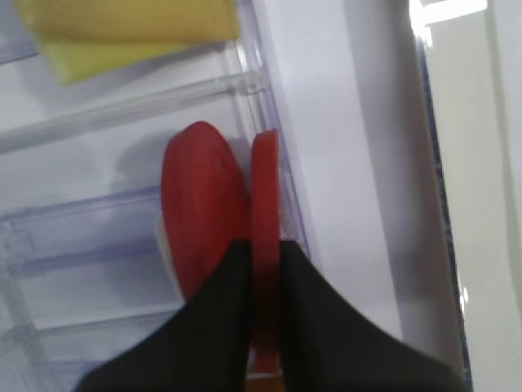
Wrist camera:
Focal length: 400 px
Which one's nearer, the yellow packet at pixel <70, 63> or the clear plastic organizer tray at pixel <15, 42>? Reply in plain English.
Between the yellow packet at pixel <70, 63> and the clear plastic organizer tray at pixel <15, 42>, the one more in the foreground is the yellow packet.
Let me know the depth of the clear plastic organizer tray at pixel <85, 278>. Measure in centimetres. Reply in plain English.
Seen from the camera, the clear plastic organizer tray at pixel <85, 278> lies at a depth of 21.9 cm.
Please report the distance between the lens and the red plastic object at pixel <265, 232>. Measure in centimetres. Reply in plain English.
In this image, the depth of the red plastic object at pixel <265, 232> is roughly 10.3 cm.
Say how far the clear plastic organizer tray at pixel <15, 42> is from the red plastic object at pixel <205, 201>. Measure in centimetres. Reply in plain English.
Measured in 3D, the distance from the clear plastic organizer tray at pixel <15, 42> to the red plastic object at pixel <205, 201> is 13.9 cm.
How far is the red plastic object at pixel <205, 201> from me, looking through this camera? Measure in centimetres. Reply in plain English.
The camera is separated from the red plastic object at pixel <205, 201> by 12.4 cm.
